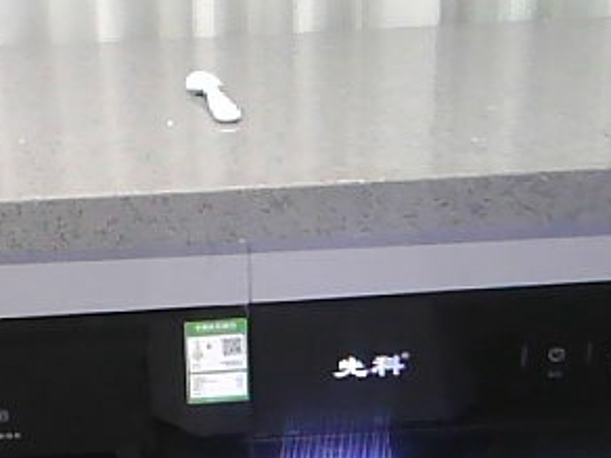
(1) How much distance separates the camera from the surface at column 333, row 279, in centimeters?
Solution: roughly 69.8 cm
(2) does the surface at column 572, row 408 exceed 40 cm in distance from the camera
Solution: yes
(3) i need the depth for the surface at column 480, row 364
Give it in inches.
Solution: roughly 29.3 in
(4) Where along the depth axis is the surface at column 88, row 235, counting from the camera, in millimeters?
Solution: roughly 643 mm
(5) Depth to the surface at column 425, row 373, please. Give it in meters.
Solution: roughly 0.739 m
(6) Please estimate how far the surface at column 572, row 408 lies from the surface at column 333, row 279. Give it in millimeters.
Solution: roughly 216 mm
